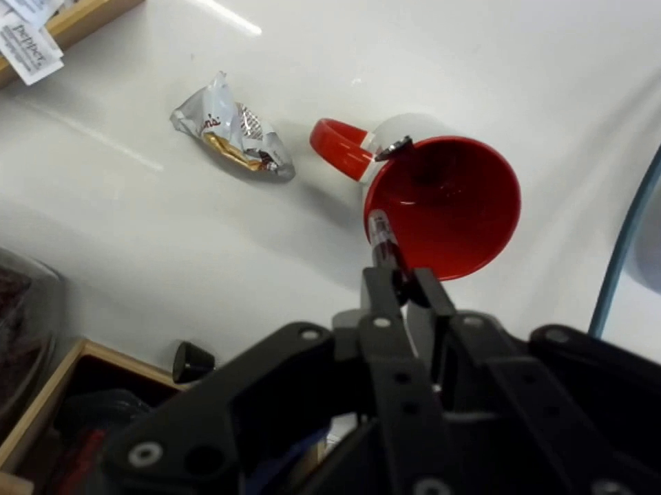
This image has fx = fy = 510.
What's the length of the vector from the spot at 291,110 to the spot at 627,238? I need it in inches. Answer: 9.8 in
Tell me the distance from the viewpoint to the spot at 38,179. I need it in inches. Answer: 15.4 in
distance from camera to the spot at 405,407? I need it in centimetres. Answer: 9.0 cm
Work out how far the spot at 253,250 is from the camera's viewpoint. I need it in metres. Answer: 0.424 m
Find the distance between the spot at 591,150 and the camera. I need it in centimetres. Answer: 39.5 cm
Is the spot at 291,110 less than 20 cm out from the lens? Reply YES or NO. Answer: NO
